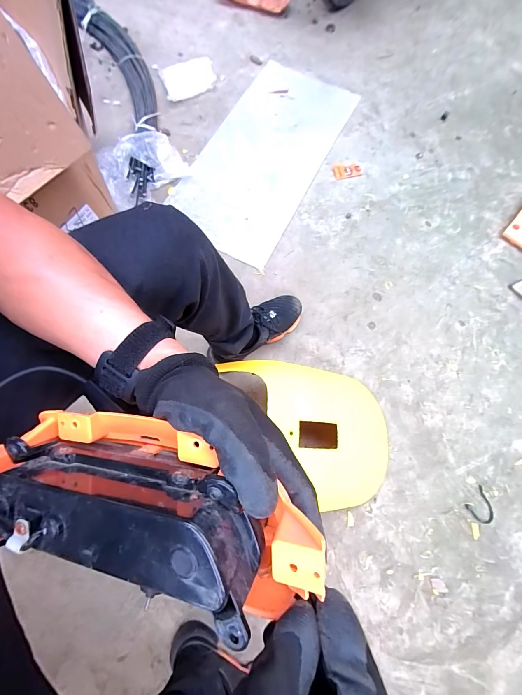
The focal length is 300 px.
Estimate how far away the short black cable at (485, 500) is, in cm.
67.5
